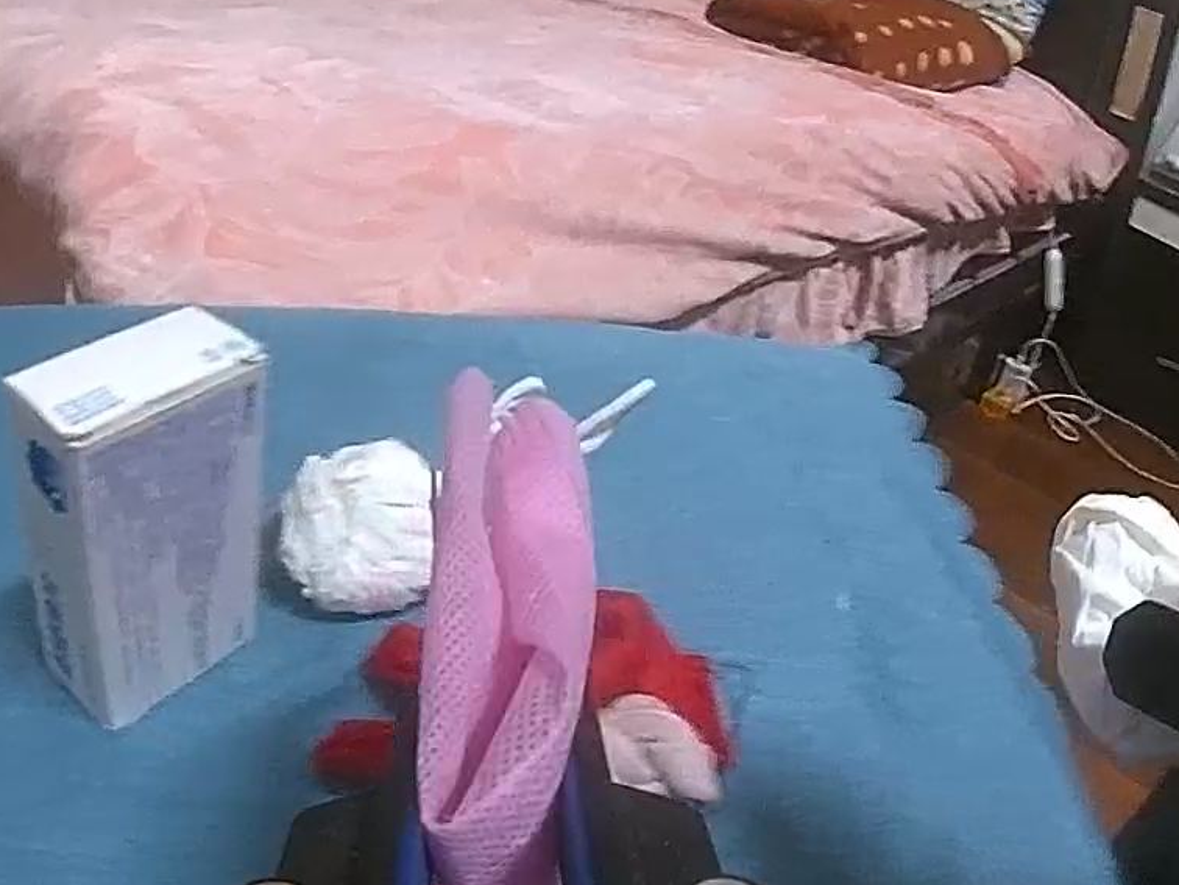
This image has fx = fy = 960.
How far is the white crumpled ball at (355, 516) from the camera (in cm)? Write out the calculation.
Physical size: about 5.1 cm
Opposite edges: (352, 614), (358, 444)
Size in the image = sqrt((358 - 352)^2 + (614 - 444)^2) = 170 px
Distance = focal length * physical size / size in the image = 960 * 5.1 / 170 = 28.8 cm
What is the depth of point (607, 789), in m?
0.100
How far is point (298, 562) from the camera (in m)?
0.281
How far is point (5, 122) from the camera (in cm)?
66.1
